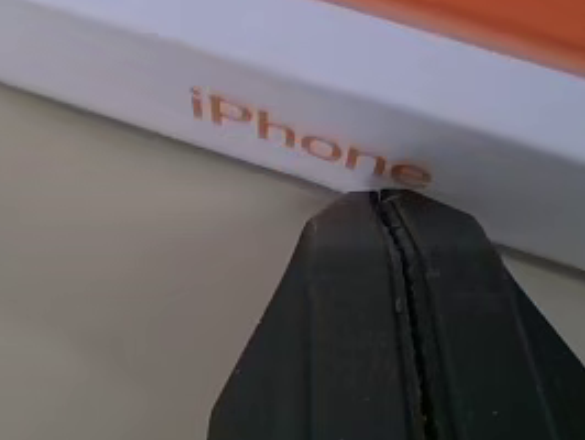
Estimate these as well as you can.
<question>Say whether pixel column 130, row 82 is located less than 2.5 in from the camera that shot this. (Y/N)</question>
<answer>N</answer>
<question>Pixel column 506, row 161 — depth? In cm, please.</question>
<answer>8.2 cm</answer>
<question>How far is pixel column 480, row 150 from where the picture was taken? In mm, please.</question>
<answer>82 mm</answer>
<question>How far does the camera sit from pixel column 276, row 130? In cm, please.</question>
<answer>9.0 cm</answer>
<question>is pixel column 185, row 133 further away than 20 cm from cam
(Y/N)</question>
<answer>N</answer>
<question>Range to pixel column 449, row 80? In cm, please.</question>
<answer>8.0 cm</answer>
